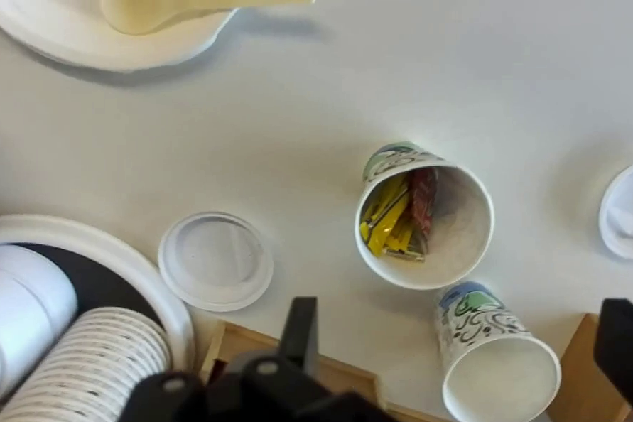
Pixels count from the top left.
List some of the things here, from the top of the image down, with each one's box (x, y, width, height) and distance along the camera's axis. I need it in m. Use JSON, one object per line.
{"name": "white paper cup", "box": [354, 142, 140, 148], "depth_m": 0.369}
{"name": "red packet", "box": [410, 167, 28, 72], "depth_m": 0.377}
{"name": "white plastic lid", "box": [158, 212, 116, 100], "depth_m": 0.443}

